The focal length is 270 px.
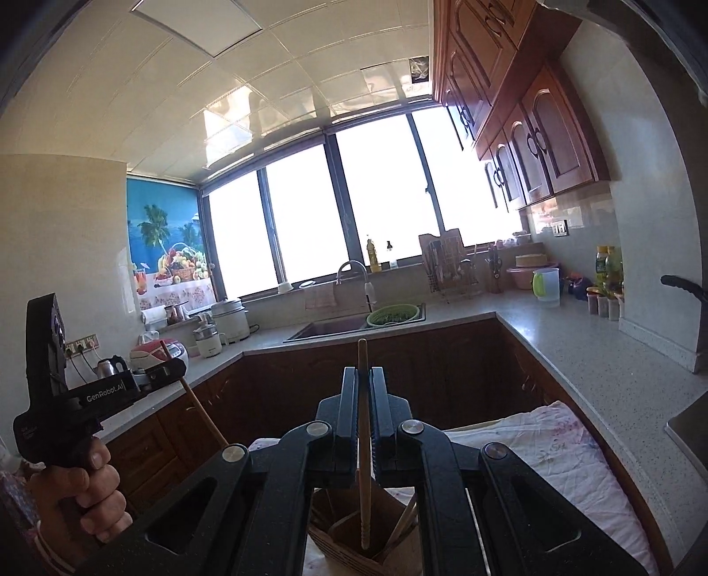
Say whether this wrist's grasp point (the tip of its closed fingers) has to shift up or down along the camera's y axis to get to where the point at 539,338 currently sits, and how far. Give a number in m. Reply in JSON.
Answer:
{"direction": "down", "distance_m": 0.073}

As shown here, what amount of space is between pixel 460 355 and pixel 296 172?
1.845 meters

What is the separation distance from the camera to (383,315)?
5.145ft

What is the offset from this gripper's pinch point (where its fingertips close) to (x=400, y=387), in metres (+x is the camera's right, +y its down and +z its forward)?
(0.207, 0.392, 1.219)

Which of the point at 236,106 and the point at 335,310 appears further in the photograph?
the point at 335,310

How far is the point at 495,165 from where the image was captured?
4.272ft

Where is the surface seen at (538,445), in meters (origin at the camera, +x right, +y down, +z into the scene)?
(0.341, 0.268, 0.386)

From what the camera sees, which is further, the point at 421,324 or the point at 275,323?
the point at 275,323

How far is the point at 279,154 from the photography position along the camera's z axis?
1970 millimetres

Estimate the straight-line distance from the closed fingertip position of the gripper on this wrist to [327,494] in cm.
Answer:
27.0

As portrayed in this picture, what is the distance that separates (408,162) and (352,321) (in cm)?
123.4

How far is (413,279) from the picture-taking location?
1.757 m

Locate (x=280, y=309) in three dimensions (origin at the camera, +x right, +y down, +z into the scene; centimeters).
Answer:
(-61.1, 4.3, 205.3)

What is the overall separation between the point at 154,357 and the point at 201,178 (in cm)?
190.5

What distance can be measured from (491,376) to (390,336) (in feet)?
1.835

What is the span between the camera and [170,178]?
1.782 m

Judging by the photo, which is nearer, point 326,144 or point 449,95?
point 449,95

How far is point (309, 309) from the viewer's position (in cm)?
197.3

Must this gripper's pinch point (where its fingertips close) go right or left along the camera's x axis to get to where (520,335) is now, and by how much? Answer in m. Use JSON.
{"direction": "right", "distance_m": 0.551}

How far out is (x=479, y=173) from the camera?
5.572 feet

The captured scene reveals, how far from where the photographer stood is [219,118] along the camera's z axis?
127.8cm

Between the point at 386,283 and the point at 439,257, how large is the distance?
421 mm

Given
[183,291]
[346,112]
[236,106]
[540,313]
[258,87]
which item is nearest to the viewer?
[540,313]

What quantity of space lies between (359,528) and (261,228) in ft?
7.506

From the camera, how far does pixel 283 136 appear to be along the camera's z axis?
1.901m

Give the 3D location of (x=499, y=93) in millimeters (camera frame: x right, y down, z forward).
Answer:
(527, -797, 696)

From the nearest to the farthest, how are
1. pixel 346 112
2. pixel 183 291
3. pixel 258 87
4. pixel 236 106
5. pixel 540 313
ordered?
pixel 540 313 < pixel 258 87 < pixel 236 106 < pixel 346 112 < pixel 183 291
